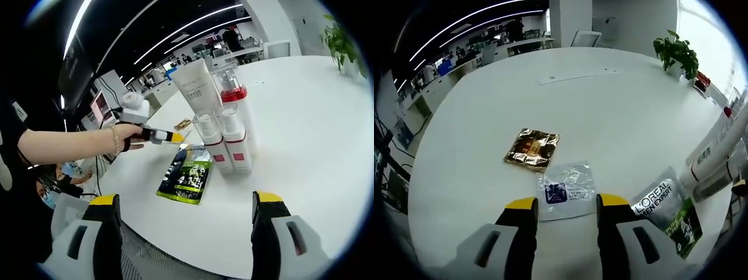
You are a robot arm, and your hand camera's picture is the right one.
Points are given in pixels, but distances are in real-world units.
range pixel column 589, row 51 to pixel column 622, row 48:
232.7 cm.
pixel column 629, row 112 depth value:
21.5 cm.
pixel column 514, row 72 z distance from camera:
38.7 cm.
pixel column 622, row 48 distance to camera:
197.0 cm.
